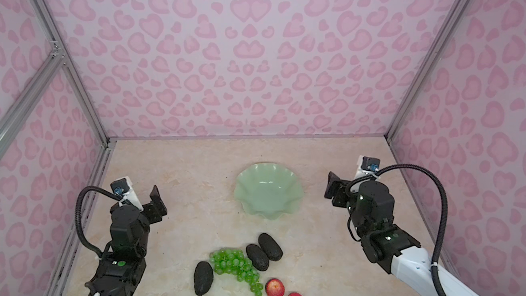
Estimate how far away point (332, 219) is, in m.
0.995
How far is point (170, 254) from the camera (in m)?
0.928
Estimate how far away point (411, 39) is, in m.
0.956
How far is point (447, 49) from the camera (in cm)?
93.9
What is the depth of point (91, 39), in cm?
95.0
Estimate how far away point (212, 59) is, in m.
1.006
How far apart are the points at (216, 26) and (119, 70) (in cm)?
37.1
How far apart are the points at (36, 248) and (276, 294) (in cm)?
69.8
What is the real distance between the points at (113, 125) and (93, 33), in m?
0.383
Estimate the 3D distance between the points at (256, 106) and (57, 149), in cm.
70.8
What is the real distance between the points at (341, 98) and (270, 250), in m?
0.630
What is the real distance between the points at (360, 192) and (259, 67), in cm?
59.4
